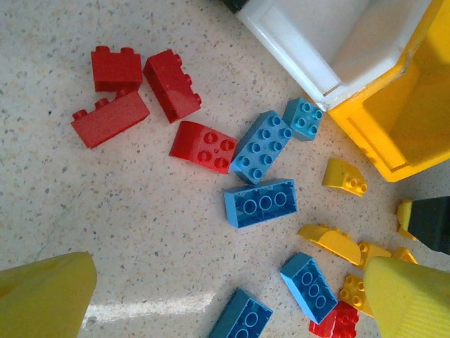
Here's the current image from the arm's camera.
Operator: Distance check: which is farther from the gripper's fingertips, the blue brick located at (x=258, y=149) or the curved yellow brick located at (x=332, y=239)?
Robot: curved yellow brick
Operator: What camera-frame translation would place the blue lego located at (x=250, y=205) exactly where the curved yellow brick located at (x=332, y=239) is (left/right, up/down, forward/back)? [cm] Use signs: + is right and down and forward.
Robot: [8.1, 3.6, 2.1]
